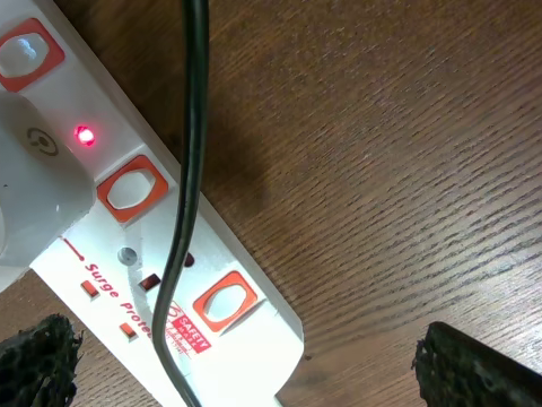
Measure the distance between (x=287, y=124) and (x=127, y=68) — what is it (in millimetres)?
66

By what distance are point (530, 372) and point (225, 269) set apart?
96 millimetres

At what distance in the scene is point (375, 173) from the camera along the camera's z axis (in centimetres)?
15.3

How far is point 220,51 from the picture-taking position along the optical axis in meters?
0.138

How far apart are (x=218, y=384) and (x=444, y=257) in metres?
0.113

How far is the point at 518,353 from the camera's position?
0.593 feet

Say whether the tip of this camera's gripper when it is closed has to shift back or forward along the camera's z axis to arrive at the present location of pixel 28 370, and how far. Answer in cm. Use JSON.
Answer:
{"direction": "back", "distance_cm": 2.1}

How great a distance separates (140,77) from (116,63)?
0.40 inches

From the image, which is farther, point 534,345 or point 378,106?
point 534,345

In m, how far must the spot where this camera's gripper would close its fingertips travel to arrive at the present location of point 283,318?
0.057

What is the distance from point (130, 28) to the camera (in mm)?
133

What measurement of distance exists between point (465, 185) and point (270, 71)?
0.093 meters

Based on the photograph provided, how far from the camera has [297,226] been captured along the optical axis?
0.522ft

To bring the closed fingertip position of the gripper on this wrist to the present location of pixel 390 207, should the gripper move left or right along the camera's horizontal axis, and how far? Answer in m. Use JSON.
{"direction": "right", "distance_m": 0.056}

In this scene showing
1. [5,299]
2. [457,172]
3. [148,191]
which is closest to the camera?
[148,191]

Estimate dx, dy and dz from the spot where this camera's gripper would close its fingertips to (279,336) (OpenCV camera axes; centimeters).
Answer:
(0.9, 1.9, 5.4)

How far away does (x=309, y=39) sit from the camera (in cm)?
13.8

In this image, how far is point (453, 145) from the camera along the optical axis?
0.150 metres

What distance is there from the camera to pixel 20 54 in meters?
0.112

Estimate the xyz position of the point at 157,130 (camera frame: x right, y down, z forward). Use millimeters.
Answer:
(-46, -29, 144)

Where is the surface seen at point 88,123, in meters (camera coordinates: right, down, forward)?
(-0.061, -0.027, 0.120)

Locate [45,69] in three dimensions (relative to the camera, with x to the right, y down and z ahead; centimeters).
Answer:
(-7.3, -4.4, 11.4)

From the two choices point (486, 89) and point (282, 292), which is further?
point (282, 292)

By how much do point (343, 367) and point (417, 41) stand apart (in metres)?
0.149

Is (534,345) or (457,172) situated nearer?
(457,172)

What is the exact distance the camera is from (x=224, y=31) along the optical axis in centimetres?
13.6

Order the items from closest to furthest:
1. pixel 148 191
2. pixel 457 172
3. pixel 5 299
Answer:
1. pixel 148 191
2. pixel 457 172
3. pixel 5 299
